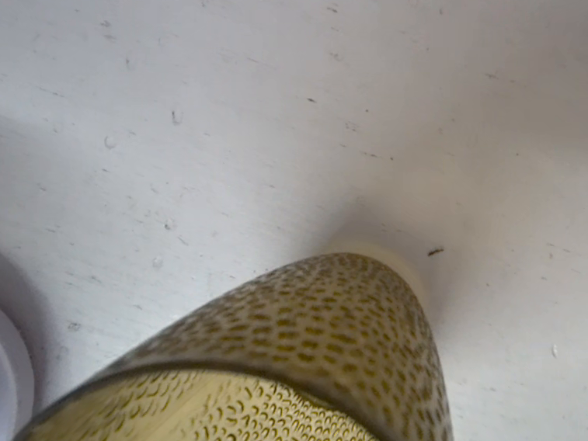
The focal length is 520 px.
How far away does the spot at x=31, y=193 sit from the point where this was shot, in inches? 8.1 inches.
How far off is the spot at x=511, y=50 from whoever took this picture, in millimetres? 148 millimetres.
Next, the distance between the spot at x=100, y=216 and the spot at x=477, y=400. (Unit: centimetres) 13.8 centimetres.
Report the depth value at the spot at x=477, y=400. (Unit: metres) 0.170 metres.
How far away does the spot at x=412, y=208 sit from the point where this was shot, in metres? 0.166 metres.
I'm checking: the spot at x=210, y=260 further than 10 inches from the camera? No.
